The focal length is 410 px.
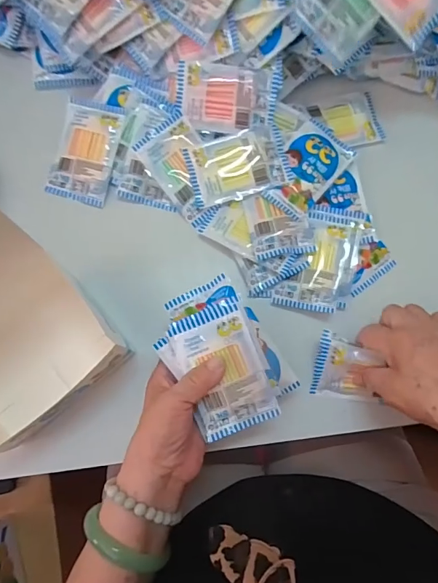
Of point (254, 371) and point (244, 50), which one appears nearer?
point (254, 371)

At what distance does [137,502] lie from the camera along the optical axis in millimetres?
312

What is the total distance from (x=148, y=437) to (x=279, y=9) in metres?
0.412

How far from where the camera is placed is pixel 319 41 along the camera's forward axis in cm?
41.1

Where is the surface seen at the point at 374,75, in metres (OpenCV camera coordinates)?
(0.178, -0.243, 0.482)

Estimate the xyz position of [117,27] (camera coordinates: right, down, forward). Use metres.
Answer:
(-0.099, -0.260, 0.441)

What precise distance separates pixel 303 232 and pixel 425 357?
0.560 ft

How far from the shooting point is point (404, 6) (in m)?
0.387

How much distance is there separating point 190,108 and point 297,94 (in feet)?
0.428

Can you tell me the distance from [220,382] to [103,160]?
0.868 feet

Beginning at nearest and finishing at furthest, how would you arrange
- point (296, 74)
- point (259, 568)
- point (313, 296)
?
point (259, 568)
point (313, 296)
point (296, 74)

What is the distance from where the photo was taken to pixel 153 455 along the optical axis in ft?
1.051

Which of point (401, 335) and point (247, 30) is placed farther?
point (247, 30)

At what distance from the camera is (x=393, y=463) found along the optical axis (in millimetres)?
464

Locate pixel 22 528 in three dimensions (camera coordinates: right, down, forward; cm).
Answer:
(-29.0, 35.6, 60.3)

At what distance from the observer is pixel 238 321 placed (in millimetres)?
350

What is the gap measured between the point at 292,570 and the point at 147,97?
44.7cm

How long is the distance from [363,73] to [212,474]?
485 mm

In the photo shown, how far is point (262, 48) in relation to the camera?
1.438ft

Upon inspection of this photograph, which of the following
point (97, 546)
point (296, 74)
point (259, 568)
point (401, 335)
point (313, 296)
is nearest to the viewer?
point (259, 568)

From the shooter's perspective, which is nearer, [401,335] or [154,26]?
[401,335]

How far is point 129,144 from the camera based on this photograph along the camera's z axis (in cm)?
45.2

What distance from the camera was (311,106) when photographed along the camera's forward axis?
0.484 meters
